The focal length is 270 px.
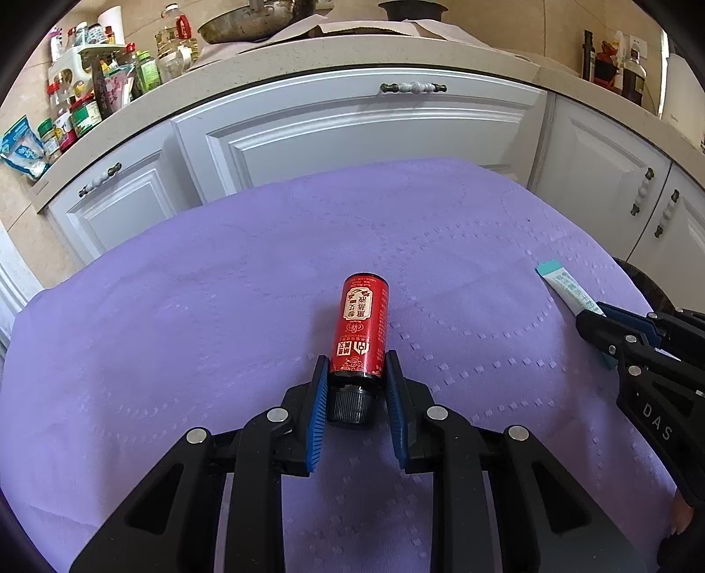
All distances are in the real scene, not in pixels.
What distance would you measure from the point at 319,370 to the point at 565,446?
0.408 feet

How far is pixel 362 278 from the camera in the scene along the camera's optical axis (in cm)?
12.6

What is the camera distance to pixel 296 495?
0.09 meters

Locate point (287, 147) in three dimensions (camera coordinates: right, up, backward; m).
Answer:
(-0.111, 0.240, -0.380)

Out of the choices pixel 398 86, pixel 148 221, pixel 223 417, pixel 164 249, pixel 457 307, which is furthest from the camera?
pixel 148 221

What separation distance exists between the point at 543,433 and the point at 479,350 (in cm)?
5.7

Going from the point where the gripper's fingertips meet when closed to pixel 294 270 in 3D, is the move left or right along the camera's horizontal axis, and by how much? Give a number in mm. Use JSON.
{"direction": "left", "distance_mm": 40}

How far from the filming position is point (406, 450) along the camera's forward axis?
0.216 ft

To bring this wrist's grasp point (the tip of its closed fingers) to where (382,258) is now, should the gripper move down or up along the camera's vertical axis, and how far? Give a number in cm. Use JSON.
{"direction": "up", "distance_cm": 5.9}

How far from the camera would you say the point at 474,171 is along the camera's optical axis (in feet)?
0.85

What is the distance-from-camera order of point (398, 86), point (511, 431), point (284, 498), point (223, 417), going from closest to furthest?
point (511, 431) → point (284, 498) → point (223, 417) → point (398, 86)

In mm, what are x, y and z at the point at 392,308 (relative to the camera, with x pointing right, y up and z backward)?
(20, -7, -147)

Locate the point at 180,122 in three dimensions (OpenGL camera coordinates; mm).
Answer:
(-264, 261, -280)

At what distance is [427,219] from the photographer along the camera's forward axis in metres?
0.20

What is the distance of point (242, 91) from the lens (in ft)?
0.96

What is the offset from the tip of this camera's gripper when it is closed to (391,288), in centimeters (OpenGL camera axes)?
(2.1, 3.9, -2.6)

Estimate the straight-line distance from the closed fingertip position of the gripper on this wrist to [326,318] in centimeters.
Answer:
3.1

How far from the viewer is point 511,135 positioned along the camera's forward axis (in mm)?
463

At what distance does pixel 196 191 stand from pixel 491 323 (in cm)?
50.1

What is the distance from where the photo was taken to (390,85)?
324 mm

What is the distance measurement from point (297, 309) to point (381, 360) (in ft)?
0.21

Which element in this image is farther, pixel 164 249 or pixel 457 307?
pixel 164 249

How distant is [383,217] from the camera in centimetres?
20.2

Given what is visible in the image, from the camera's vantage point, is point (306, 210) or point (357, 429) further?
point (306, 210)

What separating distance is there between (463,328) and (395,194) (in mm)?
139

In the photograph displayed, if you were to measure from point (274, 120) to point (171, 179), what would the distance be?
0.22 m

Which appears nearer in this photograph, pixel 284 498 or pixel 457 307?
pixel 284 498
